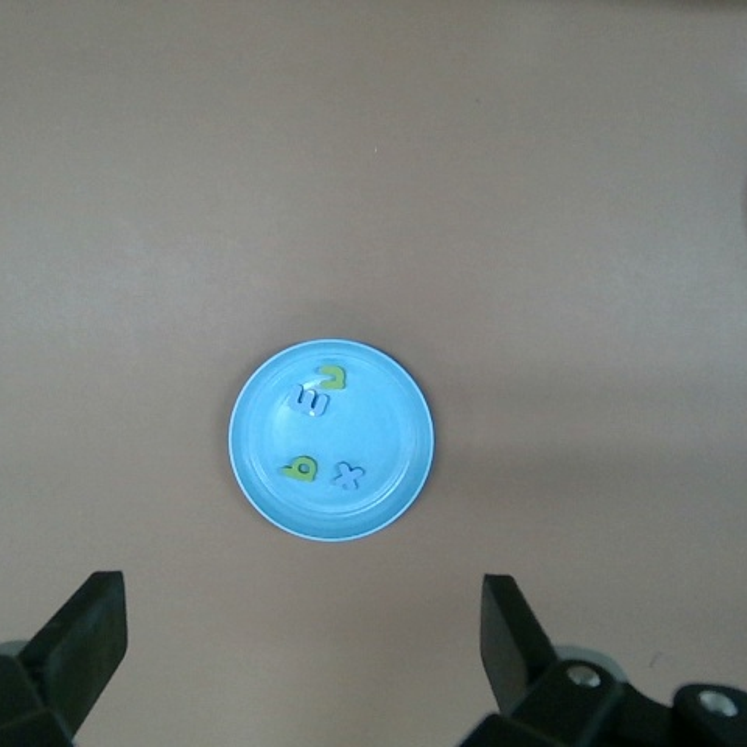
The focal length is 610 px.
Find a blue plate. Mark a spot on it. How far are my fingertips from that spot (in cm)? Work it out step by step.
Where the fingertips would meet: pixel (303, 608), depth ~ 16.4 cm
Blue plate: pixel (330, 428), depth ~ 61.0 cm
Forward = object depth - fingertip depth = 61.0 - 16.4 = 44.6 cm
Right of the fingertips ~ 0.0 cm
Down from the fingertips ~ -1.3 cm
Straight-line distance = sqrt(forward**2 + right**2 + down**2) = sqrt(44.6**2 + 0.0**2 + (-1.3)**2) = 44.6 cm
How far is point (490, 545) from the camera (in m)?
0.623
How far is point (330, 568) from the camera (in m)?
0.626
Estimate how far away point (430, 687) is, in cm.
63.6
